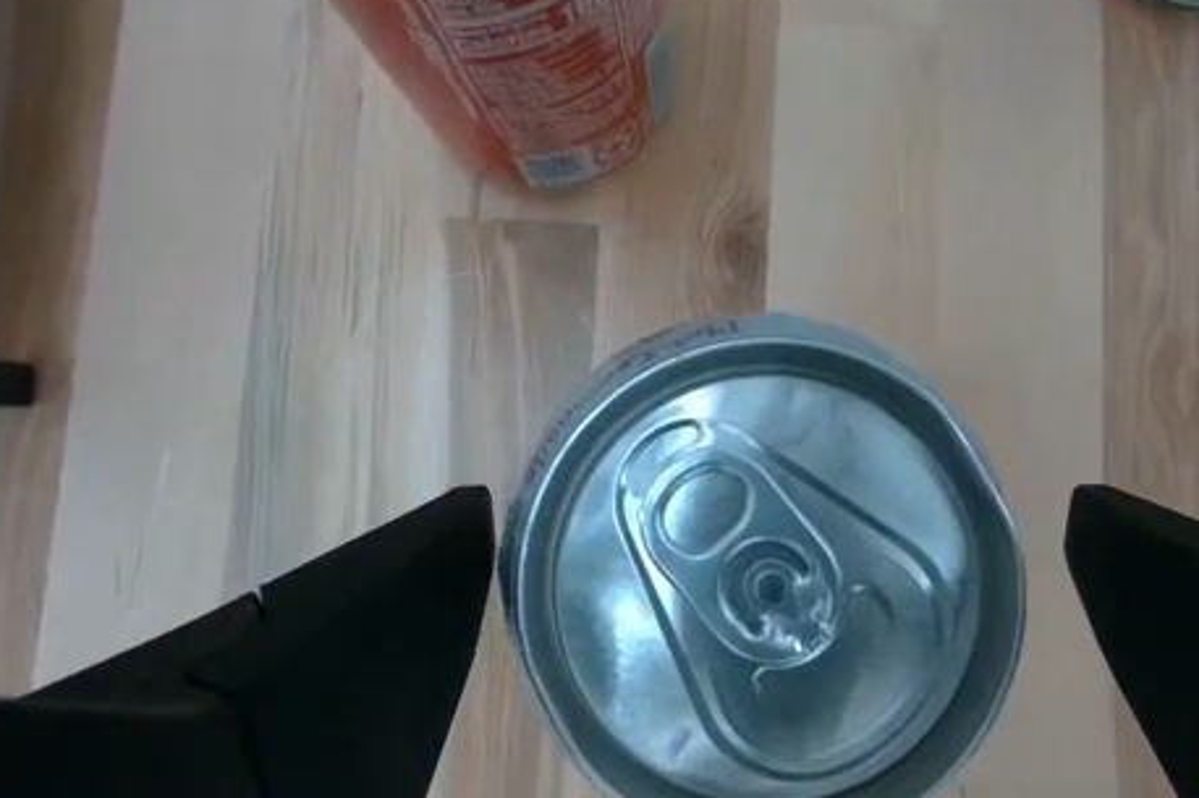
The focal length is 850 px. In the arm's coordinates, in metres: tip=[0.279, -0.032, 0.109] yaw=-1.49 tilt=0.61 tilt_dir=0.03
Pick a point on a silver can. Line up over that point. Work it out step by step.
Silver can: pixel (760, 603)
Going straight down, the gripper lands at: (782, 527)
Offset right in the picture ≈ -0.004 m
Offset up in the picture ≈ -0.010 m
Picture right, in the arm's axes = (cos(yaw), sin(yaw)) = (cos(-1.49), sin(-1.49)) = (0.081, -0.997)
Picture up, in the arm's axes = (-sin(yaw), cos(yaw)) = (0.997, 0.081)
Move = offset right × picture right + offset up × picture up = -0.004 × (0.081, -0.997) + (-0.010) × (0.997, 0.081) = (-0.010, 0.003) m
New position = tip + move = (0.279, -0.032) + (-0.010, 0.003) = (0.269, -0.029) m
Length of the move = √((-0.010)² + 0.003²) = 0.010 m
Lined up before the move (within 0.02 m)? 0.010 < 0.02, so yes
